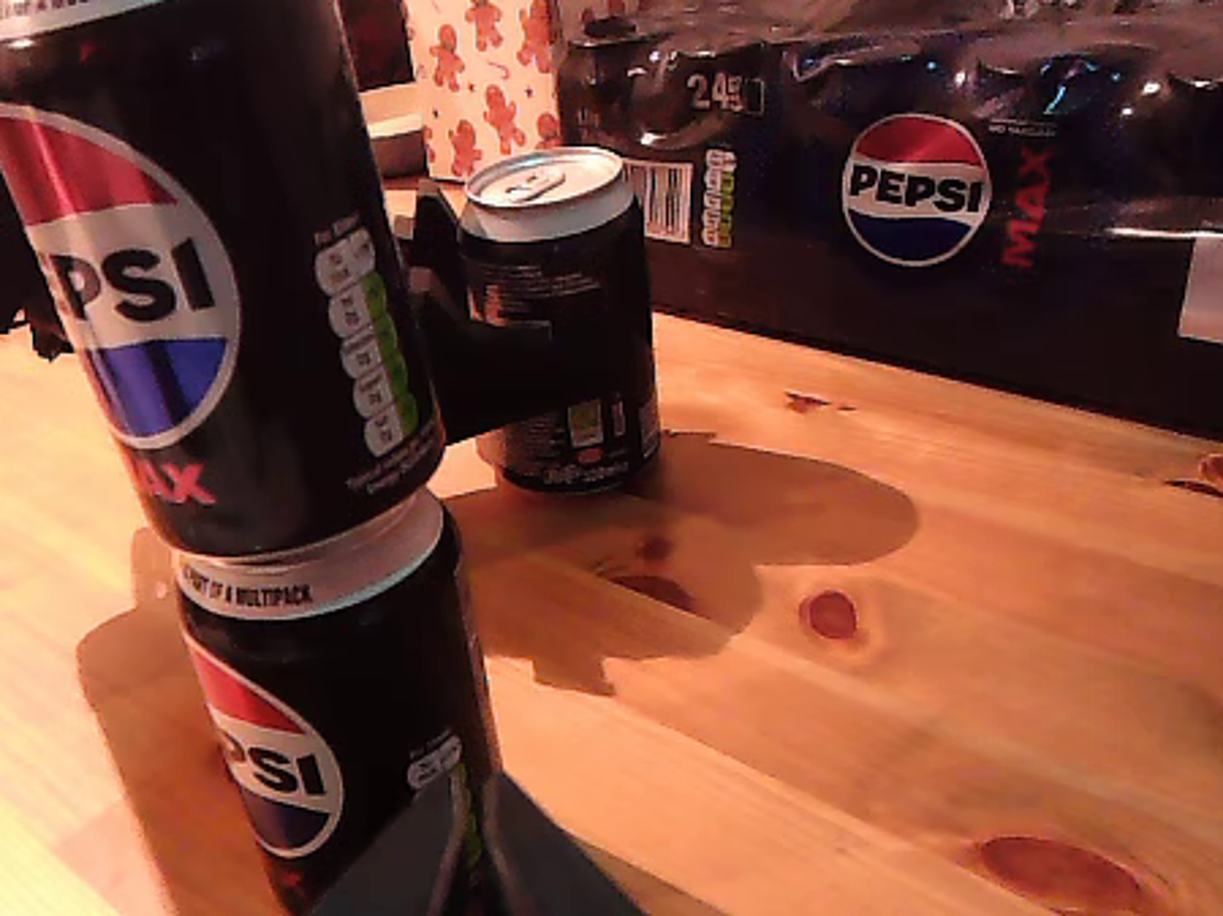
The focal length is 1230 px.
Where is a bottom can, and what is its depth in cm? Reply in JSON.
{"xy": [330, 724], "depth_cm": 26.4}
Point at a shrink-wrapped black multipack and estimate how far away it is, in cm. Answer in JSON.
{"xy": [979, 167], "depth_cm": 44.0}
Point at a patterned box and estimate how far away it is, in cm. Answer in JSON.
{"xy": [504, 33], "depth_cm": 70.1}
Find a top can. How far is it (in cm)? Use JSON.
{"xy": [205, 251], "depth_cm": 20.4}
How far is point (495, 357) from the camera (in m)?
0.404
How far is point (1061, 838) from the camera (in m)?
0.300
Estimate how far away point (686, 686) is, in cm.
36.6
